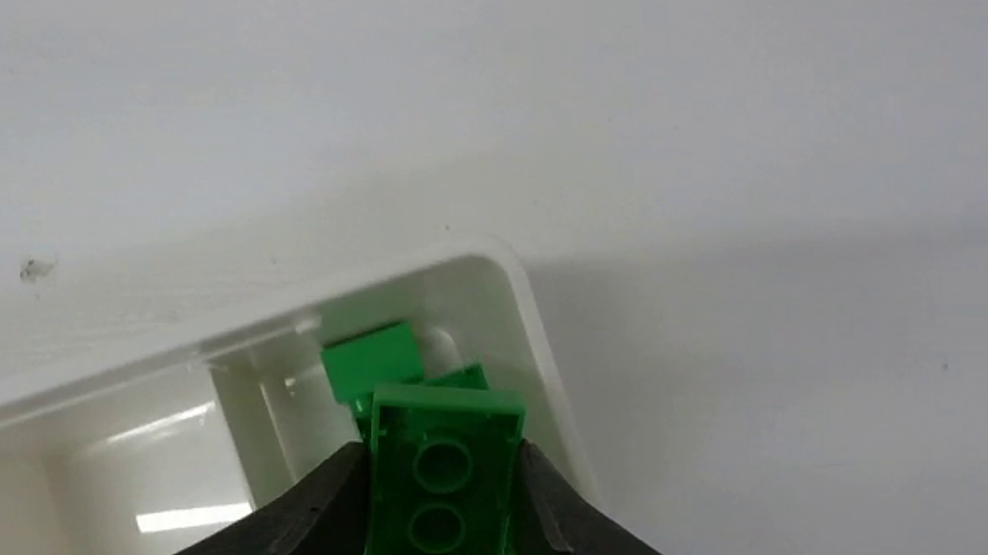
end effector tip to the dark green lego near (437,539) distance	18 mm
